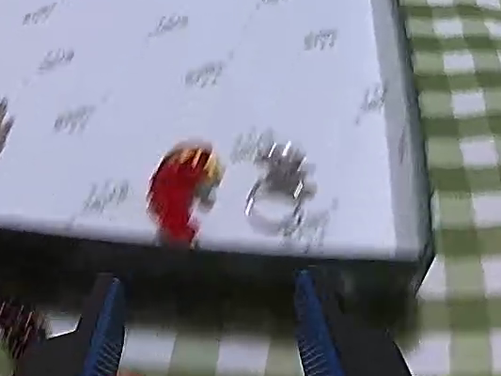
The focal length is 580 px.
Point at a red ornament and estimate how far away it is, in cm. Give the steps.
Location: (190, 172)
Edges: (151, 177), (211, 202)
Apparent size = sqrt((211 - 151)**2 + (202 - 177)**2) = 65 px
True size ~ 2.3 cm
Depth = focal length * true size / apparent size = 580 * 2.3 / 65 = 20.5 cm
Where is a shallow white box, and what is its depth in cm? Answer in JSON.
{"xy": [121, 40], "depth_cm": 27.4}
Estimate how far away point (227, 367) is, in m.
0.163
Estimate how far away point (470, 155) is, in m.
0.212
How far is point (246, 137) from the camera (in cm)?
22.5
